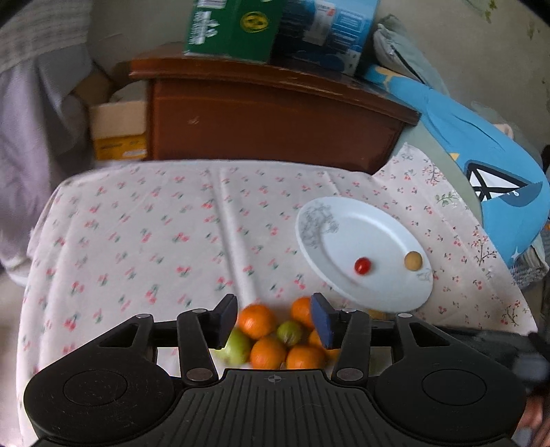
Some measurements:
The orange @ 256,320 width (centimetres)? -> 3.1cm.
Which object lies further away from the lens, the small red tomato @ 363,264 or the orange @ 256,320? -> The small red tomato.
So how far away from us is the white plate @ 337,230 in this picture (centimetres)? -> 34.3cm.
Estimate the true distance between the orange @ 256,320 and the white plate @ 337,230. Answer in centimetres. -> 18.7cm.
